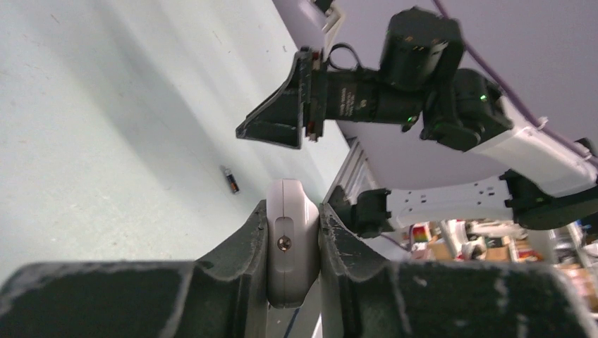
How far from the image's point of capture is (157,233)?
36.7cm

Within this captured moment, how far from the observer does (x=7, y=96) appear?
283 mm

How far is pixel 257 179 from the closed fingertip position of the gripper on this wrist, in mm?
385

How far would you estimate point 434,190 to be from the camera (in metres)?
0.544

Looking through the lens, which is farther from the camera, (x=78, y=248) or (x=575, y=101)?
(x=575, y=101)

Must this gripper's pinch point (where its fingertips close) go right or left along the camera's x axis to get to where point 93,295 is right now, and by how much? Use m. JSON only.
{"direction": "left", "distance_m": 0.020}

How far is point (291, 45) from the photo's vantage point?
72.1 cm

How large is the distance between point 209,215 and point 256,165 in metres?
0.135

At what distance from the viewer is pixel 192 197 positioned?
1.367 ft

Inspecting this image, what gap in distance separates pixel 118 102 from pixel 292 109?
215 millimetres

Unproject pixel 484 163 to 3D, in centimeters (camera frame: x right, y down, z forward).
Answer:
(48.1, -1.5, 78.9)

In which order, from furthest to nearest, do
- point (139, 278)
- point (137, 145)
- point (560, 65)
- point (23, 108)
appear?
point (560, 65) → point (137, 145) → point (23, 108) → point (139, 278)

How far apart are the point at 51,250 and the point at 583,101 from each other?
92.7 centimetres

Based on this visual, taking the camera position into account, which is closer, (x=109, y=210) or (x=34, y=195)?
(x=34, y=195)

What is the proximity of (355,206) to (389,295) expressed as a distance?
1.974 feet

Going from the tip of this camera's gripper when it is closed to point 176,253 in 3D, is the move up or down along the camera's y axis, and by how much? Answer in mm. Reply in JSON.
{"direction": "down", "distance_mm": 87}

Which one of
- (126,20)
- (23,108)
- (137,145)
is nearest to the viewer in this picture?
(23,108)

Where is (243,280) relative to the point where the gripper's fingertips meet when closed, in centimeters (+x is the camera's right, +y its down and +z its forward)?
(-1.1, 0.5, -8.5)

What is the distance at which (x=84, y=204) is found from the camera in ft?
1.025

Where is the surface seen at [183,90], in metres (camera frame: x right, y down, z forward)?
(-0.174, -0.117, 0.446)

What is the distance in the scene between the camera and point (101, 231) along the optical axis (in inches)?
12.60

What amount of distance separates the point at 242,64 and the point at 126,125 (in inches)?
10.52

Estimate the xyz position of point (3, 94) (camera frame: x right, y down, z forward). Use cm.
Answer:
(-27.8, -7.0, 28.2)

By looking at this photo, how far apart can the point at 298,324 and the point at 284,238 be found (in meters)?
0.473

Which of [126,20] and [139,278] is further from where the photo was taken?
[126,20]

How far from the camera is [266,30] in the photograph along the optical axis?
65.4 centimetres

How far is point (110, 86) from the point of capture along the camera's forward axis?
1.185ft
